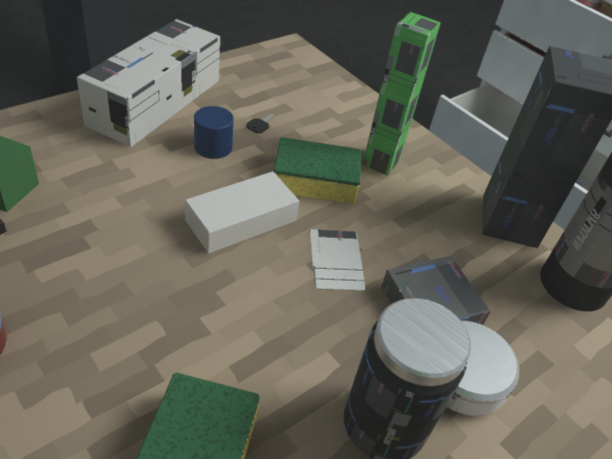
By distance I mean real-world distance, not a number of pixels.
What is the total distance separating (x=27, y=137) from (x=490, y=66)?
4.642ft

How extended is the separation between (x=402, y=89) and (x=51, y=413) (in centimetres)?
48.3

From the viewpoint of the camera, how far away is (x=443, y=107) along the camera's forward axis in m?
1.77

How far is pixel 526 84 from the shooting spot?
5.610ft

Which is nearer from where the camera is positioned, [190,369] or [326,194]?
[190,369]

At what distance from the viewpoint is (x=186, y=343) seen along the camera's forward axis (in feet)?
1.84

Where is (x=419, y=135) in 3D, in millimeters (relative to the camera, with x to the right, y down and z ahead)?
(159, -132, 846)

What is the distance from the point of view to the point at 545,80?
605 millimetres

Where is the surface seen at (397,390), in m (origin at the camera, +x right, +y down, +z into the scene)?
(0.064, 0.113, 0.425)

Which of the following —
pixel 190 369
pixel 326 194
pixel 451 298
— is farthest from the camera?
pixel 326 194

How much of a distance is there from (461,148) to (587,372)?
1.25 m

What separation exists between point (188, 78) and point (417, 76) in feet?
1.01

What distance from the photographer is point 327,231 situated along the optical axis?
68.6 centimetres

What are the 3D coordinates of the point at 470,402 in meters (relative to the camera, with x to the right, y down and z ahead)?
(0.143, 0.151, 0.525)

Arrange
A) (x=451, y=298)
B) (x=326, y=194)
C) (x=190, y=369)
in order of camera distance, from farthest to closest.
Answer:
(x=326, y=194) → (x=451, y=298) → (x=190, y=369)

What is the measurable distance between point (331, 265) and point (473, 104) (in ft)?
4.67

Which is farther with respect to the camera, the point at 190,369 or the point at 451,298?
the point at 451,298

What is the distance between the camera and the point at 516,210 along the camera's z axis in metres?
0.68

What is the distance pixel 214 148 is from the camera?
74.1 centimetres

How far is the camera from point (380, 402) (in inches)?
17.59

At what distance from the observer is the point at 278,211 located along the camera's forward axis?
66.2 centimetres

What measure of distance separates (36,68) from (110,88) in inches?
79.80
